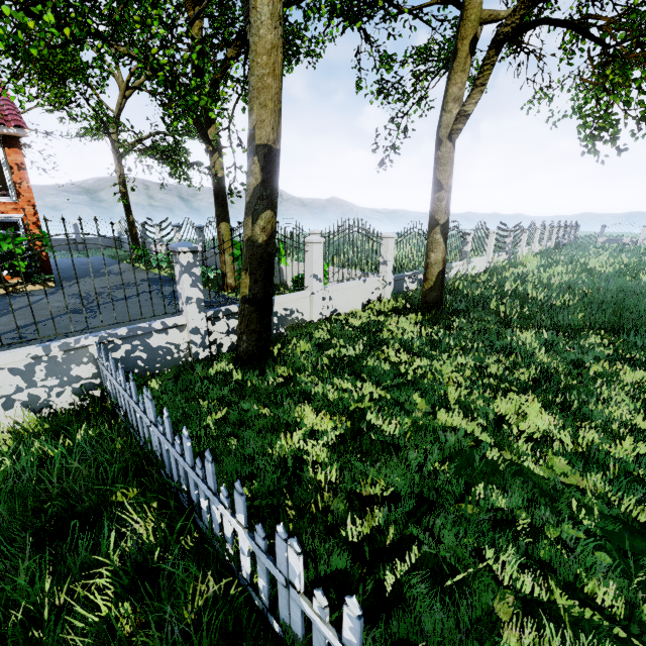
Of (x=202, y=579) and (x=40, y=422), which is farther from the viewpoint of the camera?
(x=40, y=422)

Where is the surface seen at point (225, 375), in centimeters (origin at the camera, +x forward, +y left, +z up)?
(607, 183, -100)

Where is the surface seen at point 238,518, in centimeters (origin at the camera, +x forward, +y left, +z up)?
(243, 63, -147)

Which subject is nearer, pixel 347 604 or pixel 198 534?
pixel 347 604

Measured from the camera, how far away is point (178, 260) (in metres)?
5.89

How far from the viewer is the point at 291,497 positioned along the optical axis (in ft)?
11.4

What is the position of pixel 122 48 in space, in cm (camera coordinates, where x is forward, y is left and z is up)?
(1061, 658, 900)

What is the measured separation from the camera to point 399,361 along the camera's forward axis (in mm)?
6133

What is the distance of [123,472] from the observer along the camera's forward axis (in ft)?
12.5

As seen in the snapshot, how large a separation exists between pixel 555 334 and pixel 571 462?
4.82 m

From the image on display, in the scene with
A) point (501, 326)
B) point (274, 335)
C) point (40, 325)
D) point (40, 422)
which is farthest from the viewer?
point (40, 325)

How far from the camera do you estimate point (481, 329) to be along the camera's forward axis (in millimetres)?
8008

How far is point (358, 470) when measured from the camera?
3.58 meters

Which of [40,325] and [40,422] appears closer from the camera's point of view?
[40,422]

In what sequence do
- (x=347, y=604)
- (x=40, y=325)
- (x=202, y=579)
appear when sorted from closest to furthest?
1. (x=347, y=604)
2. (x=202, y=579)
3. (x=40, y=325)

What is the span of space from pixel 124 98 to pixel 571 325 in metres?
26.9

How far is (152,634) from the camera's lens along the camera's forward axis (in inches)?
91.0

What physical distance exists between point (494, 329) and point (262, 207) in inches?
252

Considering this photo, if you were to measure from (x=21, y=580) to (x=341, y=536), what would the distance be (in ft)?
8.24

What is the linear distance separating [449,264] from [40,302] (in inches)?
638

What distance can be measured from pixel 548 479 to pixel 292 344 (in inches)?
184

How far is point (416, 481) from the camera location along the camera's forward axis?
11.2 ft

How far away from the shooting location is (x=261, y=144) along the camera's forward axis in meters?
5.22
